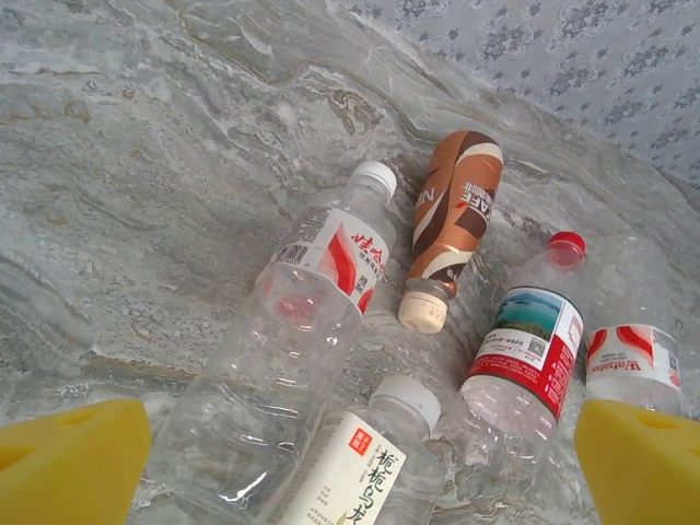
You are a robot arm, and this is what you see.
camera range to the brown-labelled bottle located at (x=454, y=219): 31.0 centimeters
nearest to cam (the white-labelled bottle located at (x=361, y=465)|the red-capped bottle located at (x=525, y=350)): the white-labelled bottle
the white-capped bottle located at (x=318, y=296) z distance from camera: 21.3 centimeters
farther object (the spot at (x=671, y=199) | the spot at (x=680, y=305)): the spot at (x=671, y=199)
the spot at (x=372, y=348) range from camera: 29.3 centimeters
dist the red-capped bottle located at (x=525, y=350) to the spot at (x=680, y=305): 38.1 centimeters
